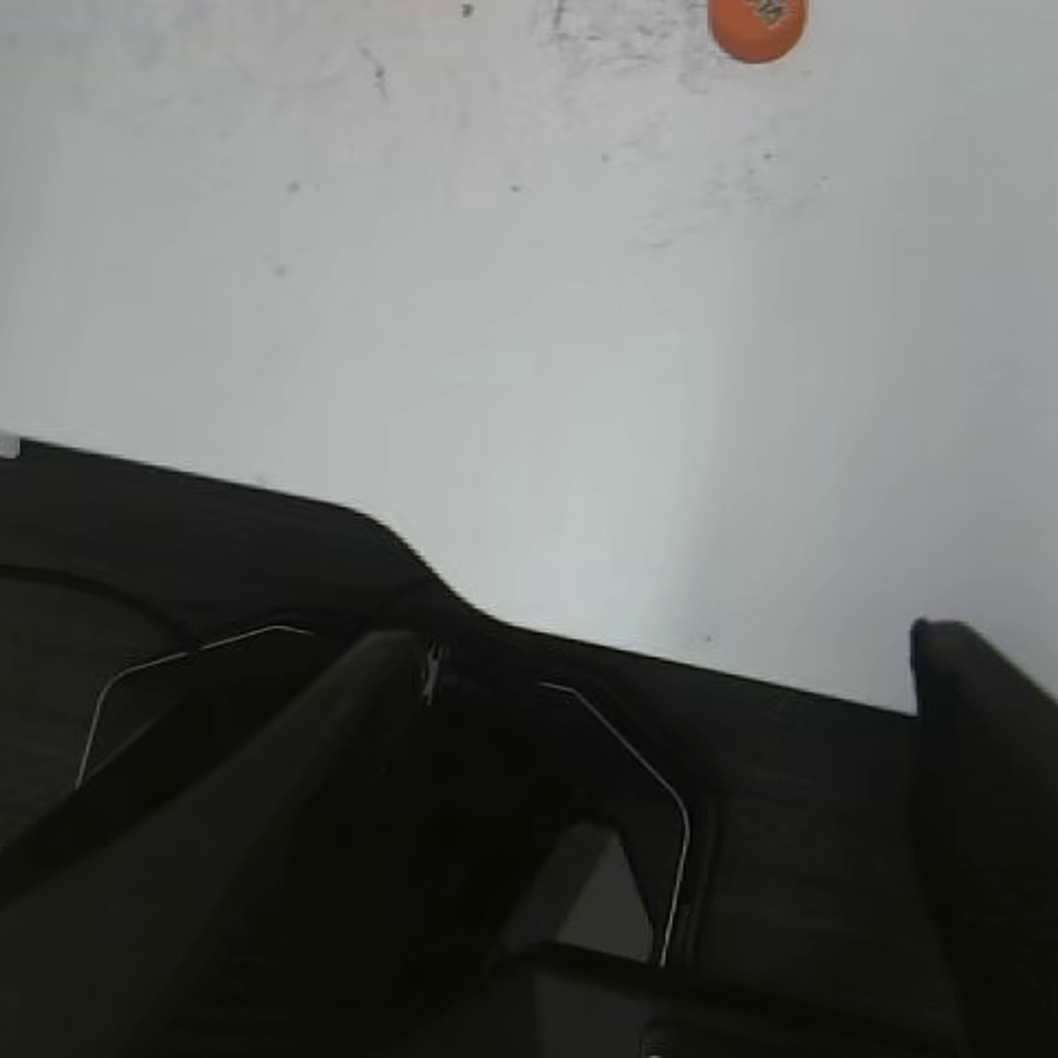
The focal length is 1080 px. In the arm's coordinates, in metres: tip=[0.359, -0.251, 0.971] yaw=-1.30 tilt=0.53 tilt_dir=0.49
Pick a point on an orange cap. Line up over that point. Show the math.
Orange cap: pixel (757, 31)
Going straight down, the gripper lands at: (739, 632)
Gap right in the picture ≈ 0.008 m
Gap up in the picture ≈ 0.174 m
Picture right, in the arm's axes = (cos(yaw), sin(yaw)) = (cos(-1.30), sin(-1.30)) = (0.267, -0.964)
Picture up, in the arm's axes = (-sin(yaw), cos(yaw)) = (0.964, 0.267)
Move = gap right × picture right + gap up × picture up = 0.008 × (0.267, -0.964) + 0.174 × (0.964, 0.267) = (0.170, 0.039) m
Target = tip + move = (0.359, -0.251) + (0.170, 0.039) = (0.529, -0.212) m
Distance to move = √(0.170² + 0.039²) = 0.174 m
Lined up to begin with (within 0.02 m)? 0.174 ≥ 0.02, so no
